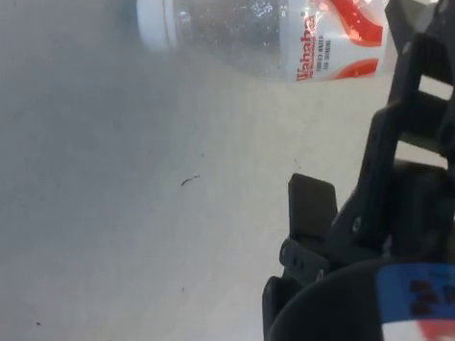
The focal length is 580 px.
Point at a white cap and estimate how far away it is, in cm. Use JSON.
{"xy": [155, 0], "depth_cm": 28.8}
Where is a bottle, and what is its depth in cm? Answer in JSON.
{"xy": [291, 10], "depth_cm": 27.4}
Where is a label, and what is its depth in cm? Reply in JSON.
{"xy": [334, 34], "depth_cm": 28.1}
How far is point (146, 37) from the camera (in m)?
0.29
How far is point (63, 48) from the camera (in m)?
0.34
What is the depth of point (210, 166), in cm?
41.2
